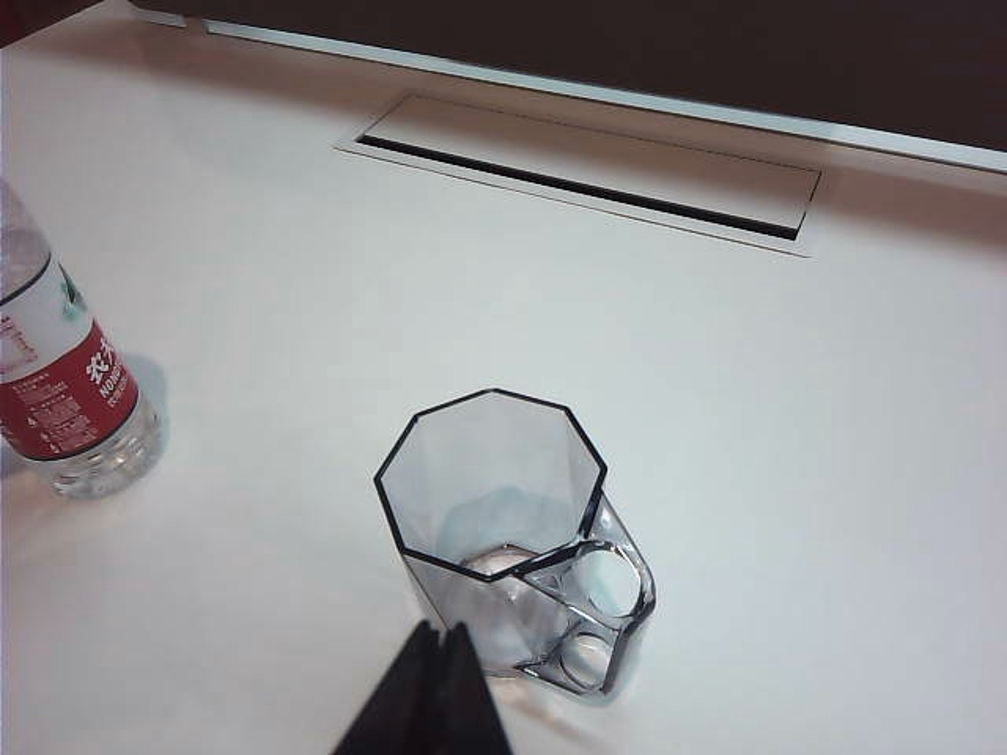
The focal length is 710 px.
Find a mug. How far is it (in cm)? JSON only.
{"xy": [505, 527], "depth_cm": 33.1}
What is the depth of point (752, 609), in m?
0.318
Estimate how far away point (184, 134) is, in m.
0.647
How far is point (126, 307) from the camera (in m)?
0.484
